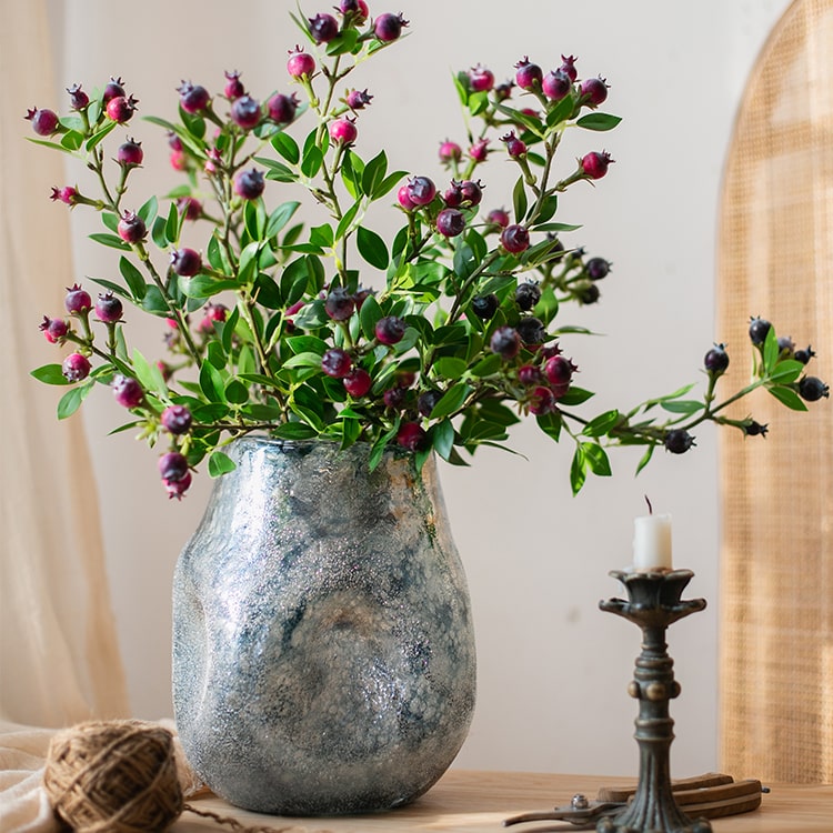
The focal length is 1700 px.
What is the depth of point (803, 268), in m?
1.375
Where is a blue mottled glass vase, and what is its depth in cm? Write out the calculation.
Pixel: (320, 633)
Opposite edges: (320, 443), (323, 813)
Size in pixels = √((323 - 320)² + (813 - 443)²) = 370 px
Actual size ≈ 22.8 cm
Distance = focal length · actual size / size in pixels = 1700 · 22.8 / 370 = 104.8 cm
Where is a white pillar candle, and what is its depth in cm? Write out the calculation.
Pixel: (652, 542)
Opposite edges: (650, 570), (653, 514)
Size in pixels = √((653 - 650)² + (570 - 514)²) = 56 px
Actual size ≈ 3.2 cm
Distance = focal length · actual size / size in pixels = 1700 · 3.2 / 56 = 97.1 cm
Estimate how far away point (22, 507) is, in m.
1.373
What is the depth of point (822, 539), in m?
1.348
